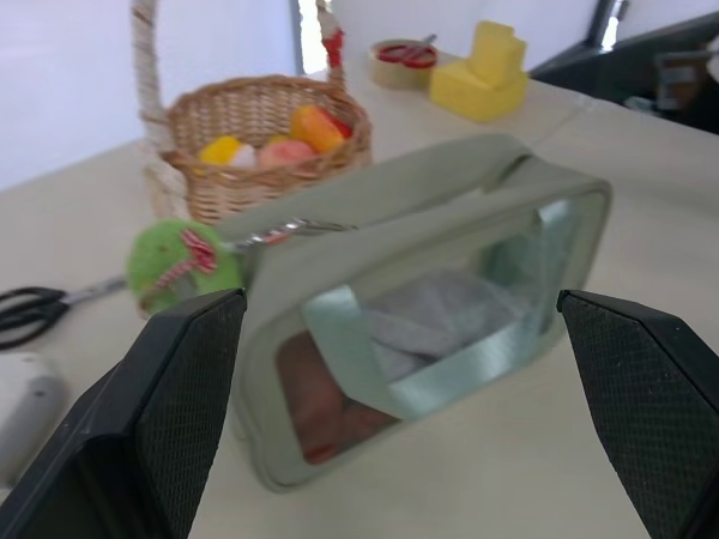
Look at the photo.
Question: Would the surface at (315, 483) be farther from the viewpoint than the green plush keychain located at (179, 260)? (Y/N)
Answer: Y

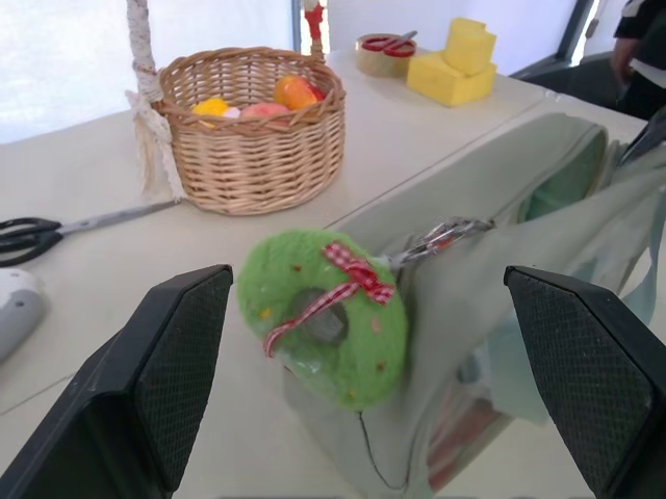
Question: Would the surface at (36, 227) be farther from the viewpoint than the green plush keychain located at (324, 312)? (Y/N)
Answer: Y

